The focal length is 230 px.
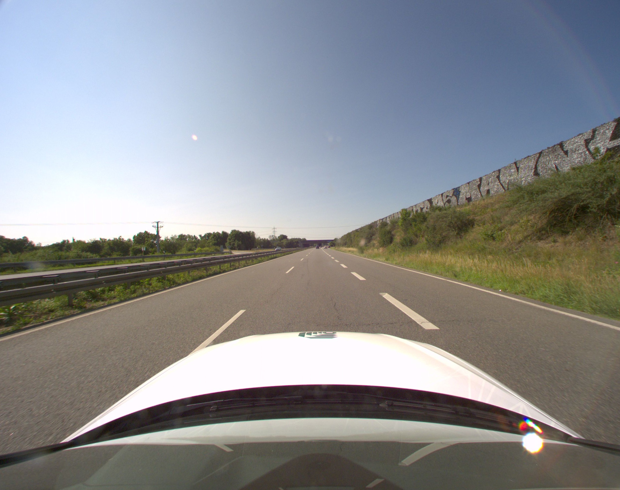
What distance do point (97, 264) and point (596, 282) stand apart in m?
33.4

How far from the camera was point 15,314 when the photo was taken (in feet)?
17.9

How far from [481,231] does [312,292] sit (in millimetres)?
14807

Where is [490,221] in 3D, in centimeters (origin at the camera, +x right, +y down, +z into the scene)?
(1217, -150, 1606)

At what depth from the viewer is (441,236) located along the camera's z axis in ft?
64.3

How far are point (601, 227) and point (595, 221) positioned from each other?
0.51m

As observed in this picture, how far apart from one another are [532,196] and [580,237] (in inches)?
106

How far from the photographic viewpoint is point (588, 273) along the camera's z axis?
6.59 meters

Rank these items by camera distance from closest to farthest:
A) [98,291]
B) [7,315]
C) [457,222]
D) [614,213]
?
[7,315], [98,291], [614,213], [457,222]

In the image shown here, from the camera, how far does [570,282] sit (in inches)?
227

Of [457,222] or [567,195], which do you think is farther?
[457,222]

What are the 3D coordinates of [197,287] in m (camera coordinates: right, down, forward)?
(-4.71, 1.75, 9.32)

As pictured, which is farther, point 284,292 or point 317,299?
point 284,292

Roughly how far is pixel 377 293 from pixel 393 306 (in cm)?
153

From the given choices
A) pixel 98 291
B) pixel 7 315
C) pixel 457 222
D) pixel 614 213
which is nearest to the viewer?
pixel 7 315

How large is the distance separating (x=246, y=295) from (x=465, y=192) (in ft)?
80.7

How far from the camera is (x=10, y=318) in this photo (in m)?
5.39

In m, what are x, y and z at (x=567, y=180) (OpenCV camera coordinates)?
(11.78, -2.90, 10.81)

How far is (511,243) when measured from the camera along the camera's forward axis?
12.6m

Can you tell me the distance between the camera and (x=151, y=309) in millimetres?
5957

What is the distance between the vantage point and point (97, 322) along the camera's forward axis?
4.99 metres

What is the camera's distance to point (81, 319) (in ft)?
17.4

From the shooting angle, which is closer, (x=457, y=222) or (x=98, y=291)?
(x=98, y=291)
